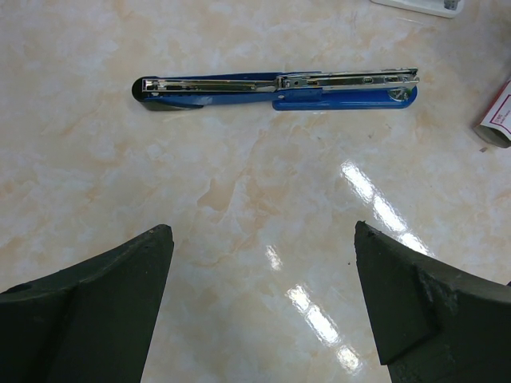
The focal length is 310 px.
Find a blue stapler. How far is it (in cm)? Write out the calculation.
Pixel: (391, 88)
Edges: (134, 96), (416, 87)
Span in the image = sqrt((416 - 134)**2 + (96 - 87)**2) = 282 px
Physical span ~ 27.8 cm
Depth = focal length * physical span / span in the image = 310 * 27.8 / 282 = 30.6 cm
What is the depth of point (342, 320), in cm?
29.2
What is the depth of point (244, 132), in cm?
32.2
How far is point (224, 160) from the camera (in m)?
0.316
